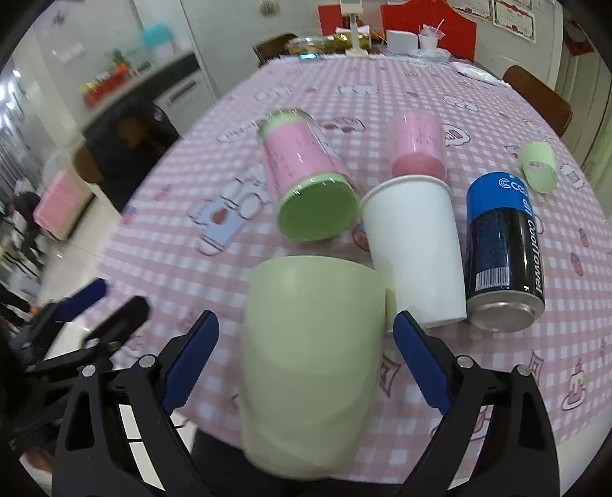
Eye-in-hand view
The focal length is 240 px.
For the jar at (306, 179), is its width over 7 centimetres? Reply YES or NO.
NO

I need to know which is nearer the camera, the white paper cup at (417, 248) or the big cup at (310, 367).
The big cup

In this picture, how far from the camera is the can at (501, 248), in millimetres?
111 millimetres

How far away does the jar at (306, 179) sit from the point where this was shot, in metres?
0.153 metres

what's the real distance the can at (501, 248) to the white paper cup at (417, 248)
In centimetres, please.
6.1 centimetres

